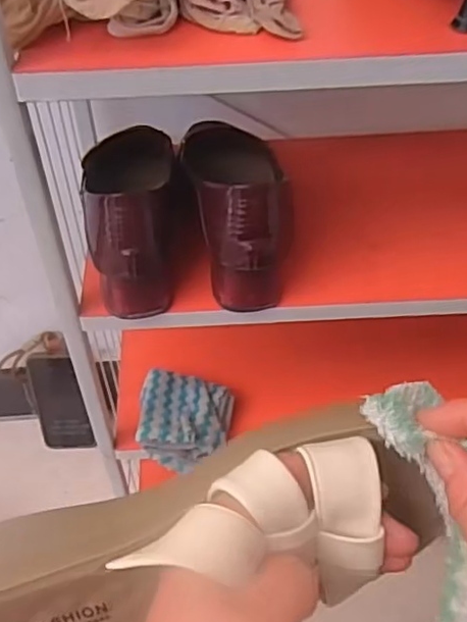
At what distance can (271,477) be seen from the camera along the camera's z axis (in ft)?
0.840

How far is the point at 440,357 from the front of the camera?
2.496 feet

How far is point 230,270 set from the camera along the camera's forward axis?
1.555ft

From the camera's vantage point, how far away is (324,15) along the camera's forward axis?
461 mm

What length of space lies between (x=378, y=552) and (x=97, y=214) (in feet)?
0.955

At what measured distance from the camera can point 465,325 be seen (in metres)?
0.749

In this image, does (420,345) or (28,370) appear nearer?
(420,345)

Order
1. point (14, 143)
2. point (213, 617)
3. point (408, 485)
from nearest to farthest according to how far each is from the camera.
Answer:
point (213, 617)
point (408, 485)
point (14, 143)

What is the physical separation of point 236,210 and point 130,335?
1.054 feet

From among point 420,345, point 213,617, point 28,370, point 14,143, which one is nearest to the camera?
point 213,617

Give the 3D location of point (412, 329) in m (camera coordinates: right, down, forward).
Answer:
(0.208, 0.023, 0.769)

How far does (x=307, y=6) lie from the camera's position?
46.2 cm

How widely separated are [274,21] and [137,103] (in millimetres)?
283

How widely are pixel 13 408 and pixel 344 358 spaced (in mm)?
551

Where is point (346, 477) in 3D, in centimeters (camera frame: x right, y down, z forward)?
(4.5, 6.8, 26.1)

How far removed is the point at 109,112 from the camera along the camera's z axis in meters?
0.624

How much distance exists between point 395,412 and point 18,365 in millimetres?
716

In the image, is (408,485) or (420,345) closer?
(408,485)

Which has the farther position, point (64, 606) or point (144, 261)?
point (144, 261)

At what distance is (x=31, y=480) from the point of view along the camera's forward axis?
88.5cm

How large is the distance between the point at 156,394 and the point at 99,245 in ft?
0.726

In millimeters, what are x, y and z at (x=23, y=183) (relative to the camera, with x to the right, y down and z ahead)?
(-130, -79, 397)

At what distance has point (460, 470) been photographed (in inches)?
9.97
